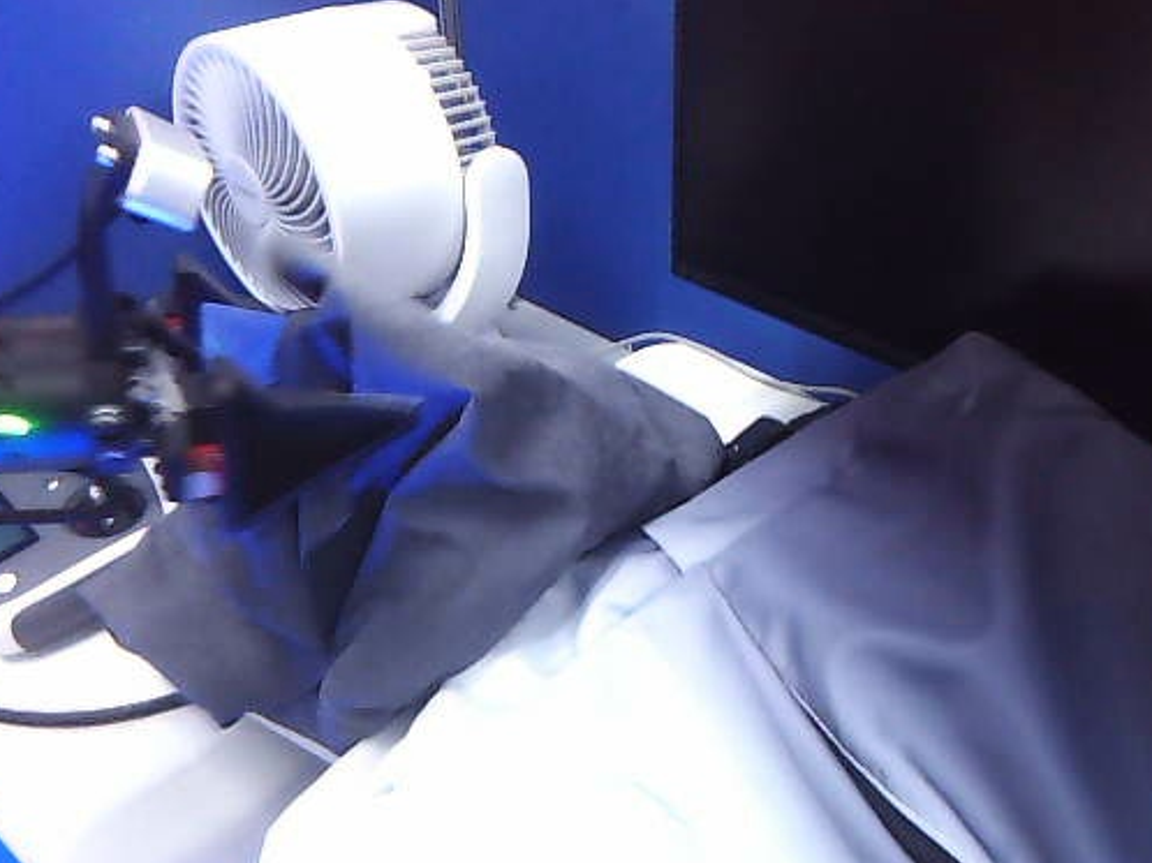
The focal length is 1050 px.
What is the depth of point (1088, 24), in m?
0.452
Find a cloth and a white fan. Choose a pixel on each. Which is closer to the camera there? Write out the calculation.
Cloth: at (322, 618), depth ≈ 51.7 cm
White fan: at (343, 130), depth ≈ 66.2 cm
Comparison: 51.7 < 66.2
Closer to the camera: cloth
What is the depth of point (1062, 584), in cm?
42.8
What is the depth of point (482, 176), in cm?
72.1
